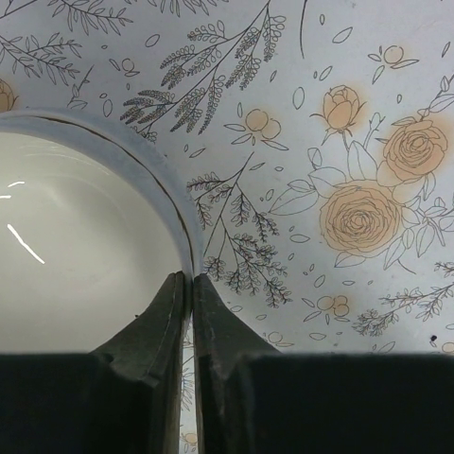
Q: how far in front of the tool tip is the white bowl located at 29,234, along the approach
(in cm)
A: Approx. 3.5 cm.
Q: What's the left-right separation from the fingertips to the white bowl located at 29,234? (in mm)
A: Best guess: 72 mm to the left.
